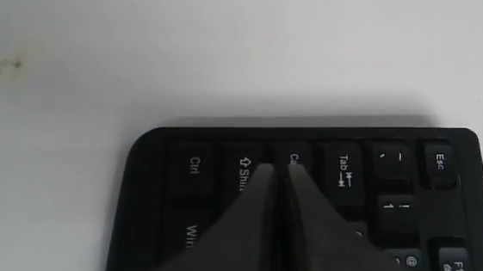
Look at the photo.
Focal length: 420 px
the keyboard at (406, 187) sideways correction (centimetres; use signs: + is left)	-4.9
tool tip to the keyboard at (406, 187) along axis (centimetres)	3.9
